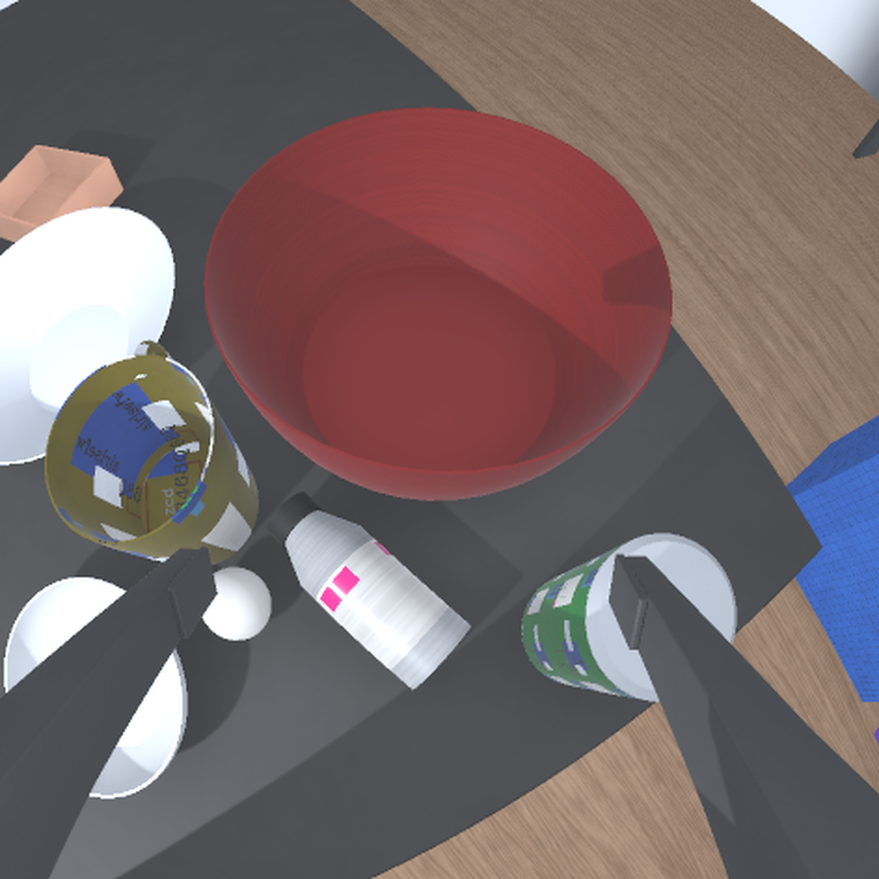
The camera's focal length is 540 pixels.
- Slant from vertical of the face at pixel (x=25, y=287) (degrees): 47°
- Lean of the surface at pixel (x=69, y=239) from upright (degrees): 47°
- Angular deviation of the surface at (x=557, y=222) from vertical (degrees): 12°
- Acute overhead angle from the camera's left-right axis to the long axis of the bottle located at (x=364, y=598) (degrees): 42°
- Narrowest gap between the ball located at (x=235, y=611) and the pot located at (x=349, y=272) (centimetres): 7 cm
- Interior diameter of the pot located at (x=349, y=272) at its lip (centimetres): 22 cm
